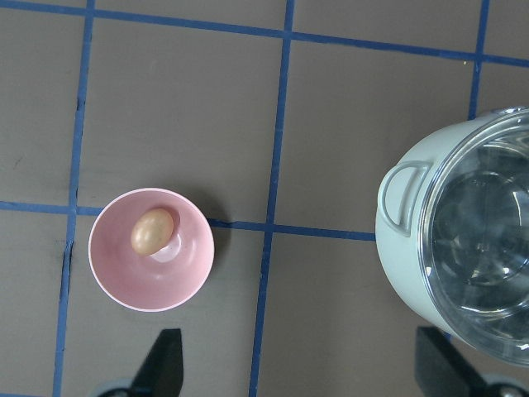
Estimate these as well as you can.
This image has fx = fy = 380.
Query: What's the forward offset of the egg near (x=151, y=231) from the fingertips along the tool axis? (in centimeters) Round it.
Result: About 28 cm
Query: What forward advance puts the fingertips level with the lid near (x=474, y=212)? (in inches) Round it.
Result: About 11 in
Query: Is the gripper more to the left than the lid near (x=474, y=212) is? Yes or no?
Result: Yes
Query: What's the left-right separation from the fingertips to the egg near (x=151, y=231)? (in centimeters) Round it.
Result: Left: 14 cm
